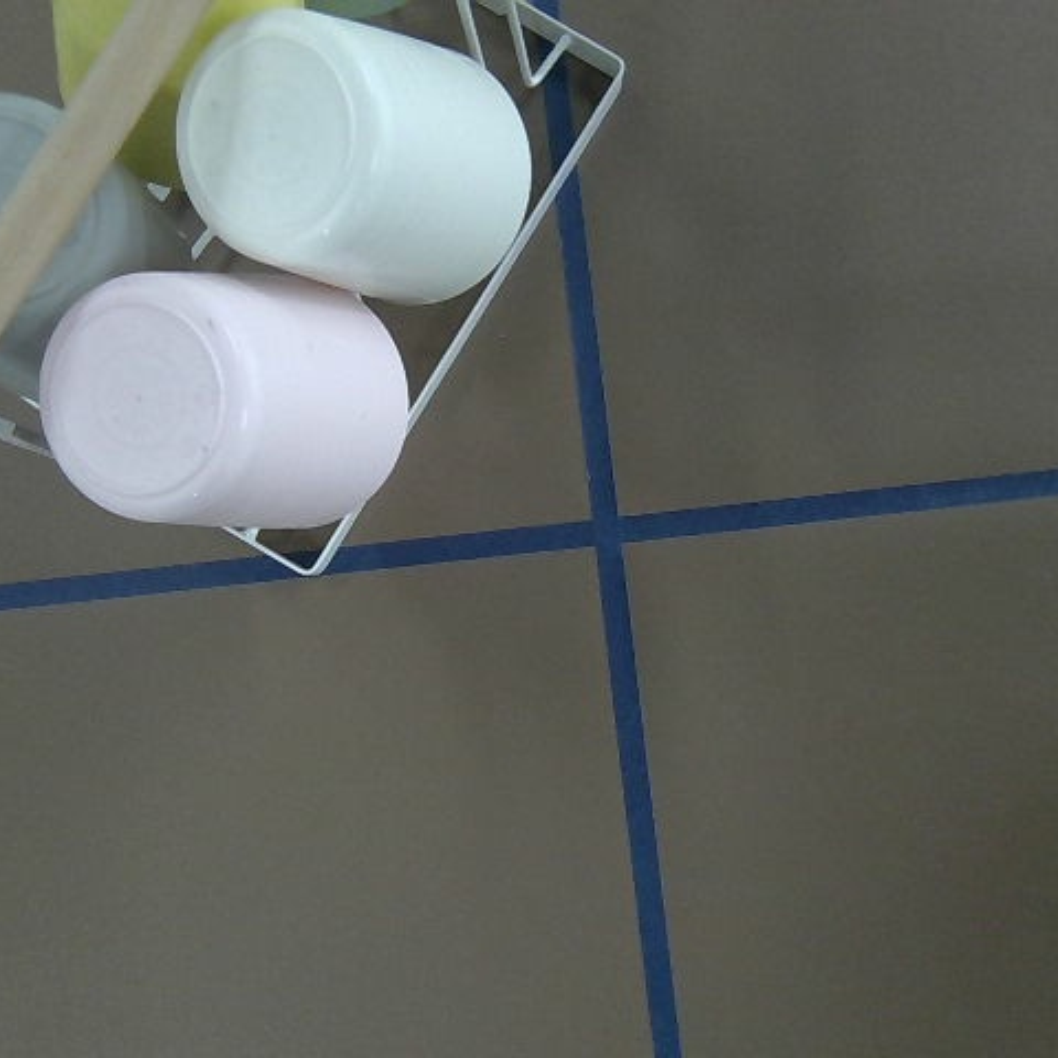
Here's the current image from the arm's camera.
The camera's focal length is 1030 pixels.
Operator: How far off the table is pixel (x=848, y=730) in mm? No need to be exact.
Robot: It's 0 millimeters up.
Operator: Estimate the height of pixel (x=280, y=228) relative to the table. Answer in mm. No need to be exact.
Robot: Its height is 149 millimeters.
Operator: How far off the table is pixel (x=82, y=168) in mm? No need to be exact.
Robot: It's 169 millimeters up.
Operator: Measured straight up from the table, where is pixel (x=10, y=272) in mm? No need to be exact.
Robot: It's 169 millimeters up.
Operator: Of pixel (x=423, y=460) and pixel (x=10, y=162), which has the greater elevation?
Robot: Pixel (x=10, y=162) is higher.
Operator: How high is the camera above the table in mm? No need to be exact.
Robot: It's 387 millimeters up.
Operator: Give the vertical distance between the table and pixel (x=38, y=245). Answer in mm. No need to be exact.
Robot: Its height is 169 millimeters.
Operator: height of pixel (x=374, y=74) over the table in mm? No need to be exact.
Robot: Its height is 162 millimeters.
